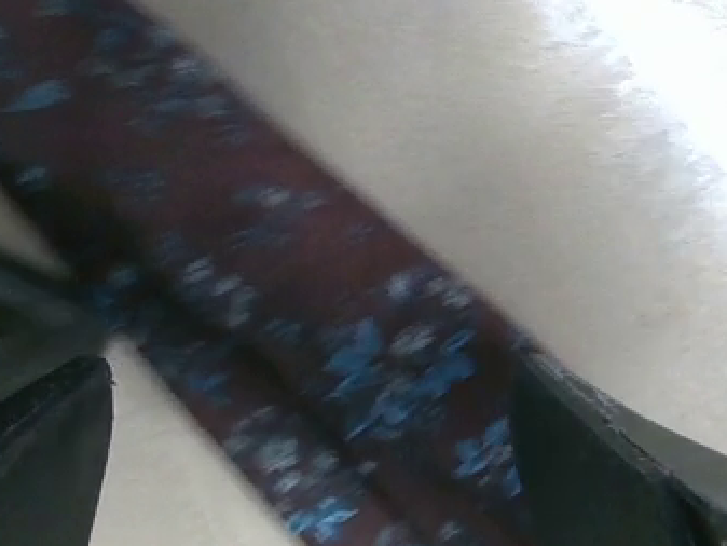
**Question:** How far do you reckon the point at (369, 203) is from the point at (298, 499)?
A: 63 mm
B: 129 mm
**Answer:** A: 63 mm

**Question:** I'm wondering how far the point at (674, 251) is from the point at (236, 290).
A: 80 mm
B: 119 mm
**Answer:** A: 80 mm

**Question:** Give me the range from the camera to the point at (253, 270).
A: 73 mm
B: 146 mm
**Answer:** B: 146 mm

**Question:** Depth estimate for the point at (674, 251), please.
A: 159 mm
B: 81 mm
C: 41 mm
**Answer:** A: 159 mm

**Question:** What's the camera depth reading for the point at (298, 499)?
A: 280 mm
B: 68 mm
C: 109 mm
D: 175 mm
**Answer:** D: 175 mm

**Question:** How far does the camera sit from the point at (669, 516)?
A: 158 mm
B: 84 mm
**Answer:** B: 84 mm

